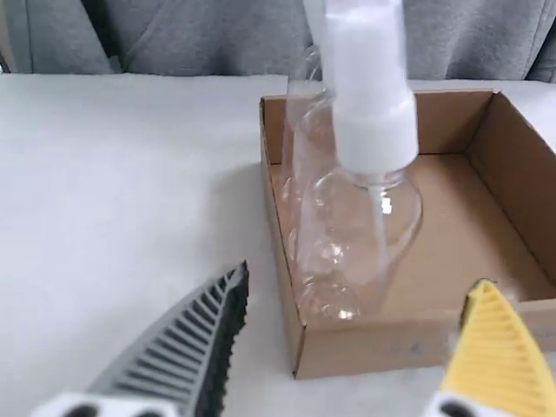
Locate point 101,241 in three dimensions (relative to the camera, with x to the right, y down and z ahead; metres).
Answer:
(-0.115, 0.020, 0.254)

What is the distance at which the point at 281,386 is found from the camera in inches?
7.57

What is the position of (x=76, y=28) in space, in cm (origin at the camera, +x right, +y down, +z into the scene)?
(-19.5, -17.4, 37.6)

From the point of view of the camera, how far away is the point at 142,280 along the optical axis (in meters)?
0.23

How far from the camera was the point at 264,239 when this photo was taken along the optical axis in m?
0.26

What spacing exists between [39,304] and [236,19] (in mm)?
290

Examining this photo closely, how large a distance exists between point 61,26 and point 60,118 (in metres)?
0.10

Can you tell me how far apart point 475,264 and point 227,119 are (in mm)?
232

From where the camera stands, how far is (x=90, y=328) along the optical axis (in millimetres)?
211

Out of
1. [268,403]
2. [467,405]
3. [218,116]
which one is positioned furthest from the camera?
[218,116]

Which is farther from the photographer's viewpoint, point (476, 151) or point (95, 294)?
point (476, 151)

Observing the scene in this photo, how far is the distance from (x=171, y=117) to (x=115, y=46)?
113 mm

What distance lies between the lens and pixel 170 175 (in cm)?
30.1

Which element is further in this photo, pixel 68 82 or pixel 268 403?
pixel 68 82

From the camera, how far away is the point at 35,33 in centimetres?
38.2

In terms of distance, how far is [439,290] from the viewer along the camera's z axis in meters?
0.24

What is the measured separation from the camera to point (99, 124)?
0.35m
